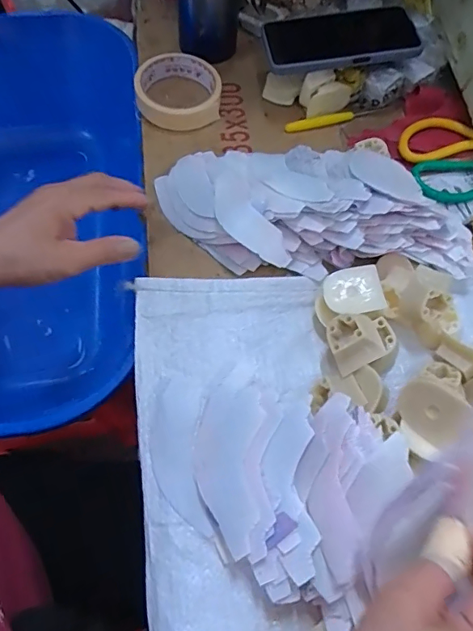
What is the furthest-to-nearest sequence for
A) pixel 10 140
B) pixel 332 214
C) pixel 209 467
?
1. pixel 10 140
2. pixel 332 214
3. pixel 209 467

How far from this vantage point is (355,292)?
399mm

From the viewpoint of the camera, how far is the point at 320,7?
537 mm

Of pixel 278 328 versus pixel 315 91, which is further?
pixel 315 91

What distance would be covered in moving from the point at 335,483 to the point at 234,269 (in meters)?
0.205

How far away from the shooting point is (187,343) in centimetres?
41.7

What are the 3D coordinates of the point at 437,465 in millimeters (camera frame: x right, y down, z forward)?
(114, 84, 268)

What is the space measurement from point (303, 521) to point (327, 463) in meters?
0.041

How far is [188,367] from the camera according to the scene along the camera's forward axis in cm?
40.8

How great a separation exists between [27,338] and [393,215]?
0.497 metres

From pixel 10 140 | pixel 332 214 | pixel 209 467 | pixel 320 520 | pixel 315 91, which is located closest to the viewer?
pixel 320 520

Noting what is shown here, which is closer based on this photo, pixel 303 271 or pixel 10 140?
pixel 303 271

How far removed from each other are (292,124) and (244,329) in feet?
0.802

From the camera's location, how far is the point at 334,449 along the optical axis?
1.087 feet

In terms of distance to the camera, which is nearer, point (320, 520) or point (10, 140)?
point (320, 520)

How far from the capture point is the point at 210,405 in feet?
1.292

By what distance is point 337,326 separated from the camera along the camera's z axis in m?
0.385

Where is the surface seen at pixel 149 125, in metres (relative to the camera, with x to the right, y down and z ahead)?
(-0.093, -0.206, 0.503)

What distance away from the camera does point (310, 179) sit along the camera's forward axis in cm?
43.0

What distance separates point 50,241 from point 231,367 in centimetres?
17.5

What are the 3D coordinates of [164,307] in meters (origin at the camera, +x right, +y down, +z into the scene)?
(-0.063, -0.008, 0.421)

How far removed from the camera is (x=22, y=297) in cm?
66.1

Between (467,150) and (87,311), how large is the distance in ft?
1.696
